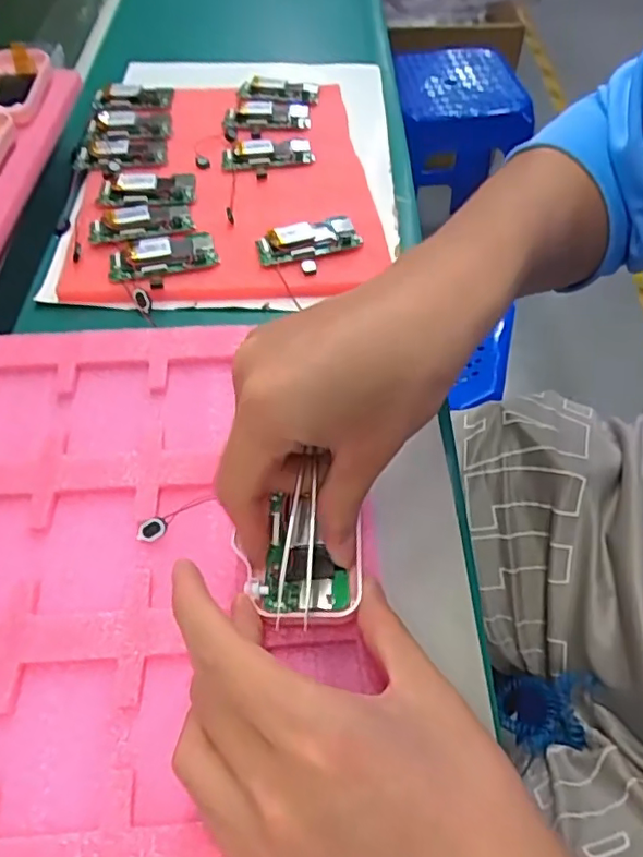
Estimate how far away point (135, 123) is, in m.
0.529
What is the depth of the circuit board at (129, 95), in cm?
55.6
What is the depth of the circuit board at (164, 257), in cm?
43.1
